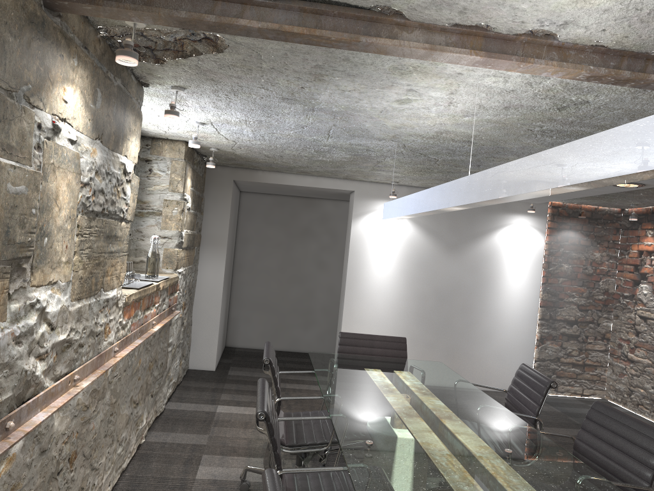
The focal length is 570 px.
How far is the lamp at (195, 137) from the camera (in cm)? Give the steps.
Opposite edges: (198, 122), (193, 148)
Real size: about 17.9 cm
Size in the image = sqrt((198 - 193)^2 + (148 - 122)^2) = 26 px
Depth = focal length * real size / size in the image = 570 * 17.9 / 26 = 392.4 cm
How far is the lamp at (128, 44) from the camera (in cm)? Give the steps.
Opposite edges: (133, 22), (125, 66)
Real size: about 15.7 cm
Size in the image = sqrt((133 - 125)^2 + (66 - 22)^2) = 45 px
Depth = focal length * real size / size in the image = 570 * 15.7 / 45 = 198.9 cm
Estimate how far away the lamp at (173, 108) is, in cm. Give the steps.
Opposite edges: (178, 85), (170, 120)
Real size: about 17.9 cm
Size in the image = sqrt((178 - 170)^2 + (120 - 85)^2) = 36 px
Depth = focal length * real size / size in the image = 570 * 17.9 / 36 = 283.4 cm
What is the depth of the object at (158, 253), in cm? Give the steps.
Opposite edges: (158, 236), (157, 276)
Real size: about 28.1 cm
Size in the image = sqrt((158 - 157)^2 + (276 - 236)^2) = 40 px
Depth = focal length * real size / size in the image = 570 * 28.1 / 40 = 400.4 cm
